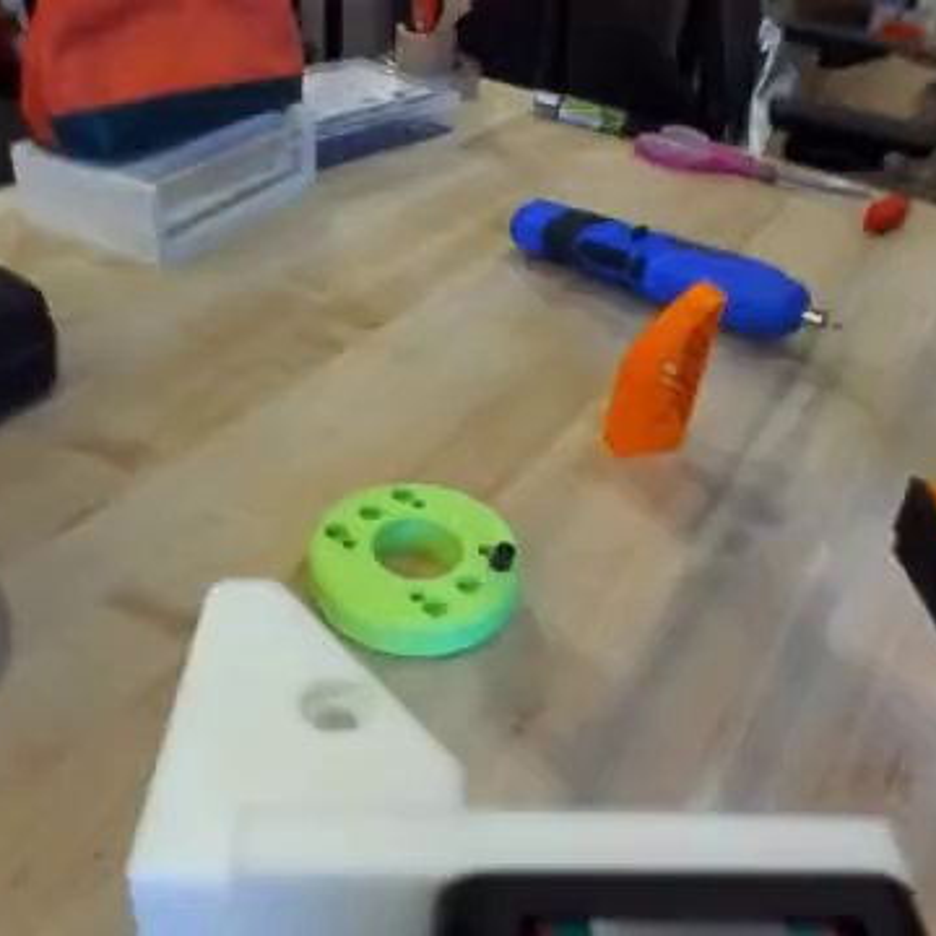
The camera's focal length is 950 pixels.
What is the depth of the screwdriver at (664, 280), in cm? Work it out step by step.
Actual size ≈ 4.6 cm
Endpoints: (655, 306), (680, 237)
Size in the image = sqrt((680 - 655)^2 + (306 - 237)^2) = 73 px
Distance = focal length * actual size / size in the image = 950 * 4.6 / 73 = 59.9 cm
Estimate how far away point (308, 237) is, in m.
0.657
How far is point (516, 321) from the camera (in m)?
0.596
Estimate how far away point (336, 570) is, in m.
0.377
